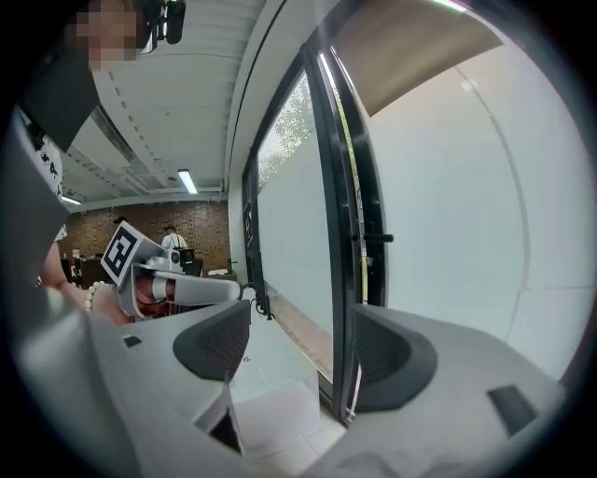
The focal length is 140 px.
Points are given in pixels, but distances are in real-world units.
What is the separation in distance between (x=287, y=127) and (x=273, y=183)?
1.838ft

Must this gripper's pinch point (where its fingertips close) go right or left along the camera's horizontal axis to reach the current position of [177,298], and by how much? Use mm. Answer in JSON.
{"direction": "left", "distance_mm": 111}

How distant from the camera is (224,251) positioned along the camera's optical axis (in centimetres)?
418.1

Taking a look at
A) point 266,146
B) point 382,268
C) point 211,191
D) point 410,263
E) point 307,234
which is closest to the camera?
point 410,263

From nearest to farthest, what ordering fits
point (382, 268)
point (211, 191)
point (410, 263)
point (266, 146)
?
1. point (410, 263)
2. point (382, 268)
3. point (266, 146)
4. point (211, 191)

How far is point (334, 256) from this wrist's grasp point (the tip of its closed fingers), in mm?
442

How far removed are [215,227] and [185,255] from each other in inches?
114.14

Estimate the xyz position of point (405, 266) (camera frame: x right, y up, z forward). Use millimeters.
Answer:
(347, -99, 383)

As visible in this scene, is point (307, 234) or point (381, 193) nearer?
point (381, 193)

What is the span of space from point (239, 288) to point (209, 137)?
9.195 feet

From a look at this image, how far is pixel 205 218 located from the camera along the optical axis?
12.897ft

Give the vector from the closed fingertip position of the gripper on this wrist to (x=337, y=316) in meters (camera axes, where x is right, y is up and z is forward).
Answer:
(0.163, -0.271, 0.398)

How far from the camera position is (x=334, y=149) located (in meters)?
0.499

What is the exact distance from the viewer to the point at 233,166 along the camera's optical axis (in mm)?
2624

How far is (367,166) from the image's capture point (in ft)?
1.535

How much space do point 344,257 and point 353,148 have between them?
445 millimetres

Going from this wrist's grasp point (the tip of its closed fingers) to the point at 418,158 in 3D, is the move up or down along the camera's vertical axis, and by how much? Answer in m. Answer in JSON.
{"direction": "up", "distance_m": 0.291}

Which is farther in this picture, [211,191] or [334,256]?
[211,191]

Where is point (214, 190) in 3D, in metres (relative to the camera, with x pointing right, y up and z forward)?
(-2.635, 1.415, 3.884)

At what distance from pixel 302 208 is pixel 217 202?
167.34 inches

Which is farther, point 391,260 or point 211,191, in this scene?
point 211,191

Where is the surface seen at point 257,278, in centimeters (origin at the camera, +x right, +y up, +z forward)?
(-61.5, -65.0, 203.5)

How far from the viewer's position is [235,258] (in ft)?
9.980

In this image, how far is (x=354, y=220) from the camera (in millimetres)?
483

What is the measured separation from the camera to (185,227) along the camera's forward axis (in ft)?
11.832

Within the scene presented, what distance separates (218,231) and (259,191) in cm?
294.2

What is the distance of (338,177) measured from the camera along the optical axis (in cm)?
49.9
